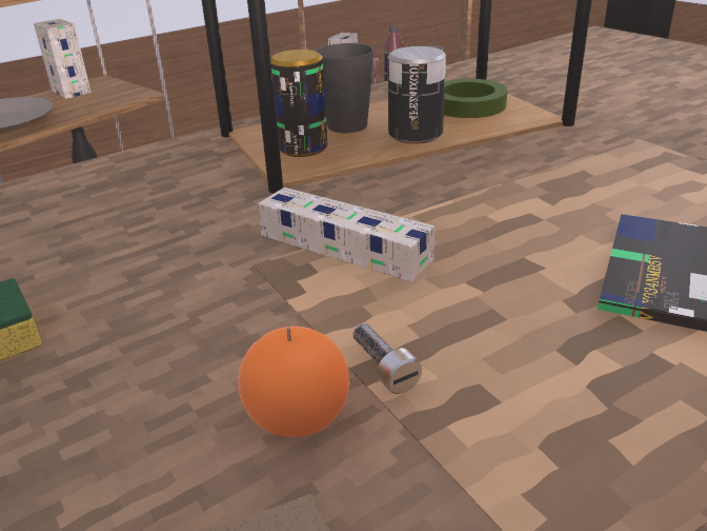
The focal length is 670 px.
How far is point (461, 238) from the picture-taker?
0.68 m

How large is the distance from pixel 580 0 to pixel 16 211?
738 millimetres

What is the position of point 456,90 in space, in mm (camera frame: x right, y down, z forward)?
(158, -269, 1034)

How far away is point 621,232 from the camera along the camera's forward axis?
0.66 m

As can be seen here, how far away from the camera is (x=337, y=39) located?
2.23 metres

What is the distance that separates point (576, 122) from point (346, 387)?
25.93 inches

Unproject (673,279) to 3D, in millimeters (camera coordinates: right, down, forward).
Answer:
(276, 12, 584)

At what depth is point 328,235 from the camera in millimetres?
644

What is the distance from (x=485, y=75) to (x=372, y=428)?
2.576ft

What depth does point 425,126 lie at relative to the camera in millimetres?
873

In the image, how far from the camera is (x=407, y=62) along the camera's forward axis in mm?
832

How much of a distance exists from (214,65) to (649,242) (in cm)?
59.2

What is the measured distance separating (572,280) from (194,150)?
548mm

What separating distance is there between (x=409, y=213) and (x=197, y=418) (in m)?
0.35

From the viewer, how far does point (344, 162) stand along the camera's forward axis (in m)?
0.84

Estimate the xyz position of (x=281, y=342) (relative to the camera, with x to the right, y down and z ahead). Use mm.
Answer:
(-47, 50, 435)

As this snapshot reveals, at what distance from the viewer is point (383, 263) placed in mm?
622

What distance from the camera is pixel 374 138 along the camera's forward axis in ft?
2.99
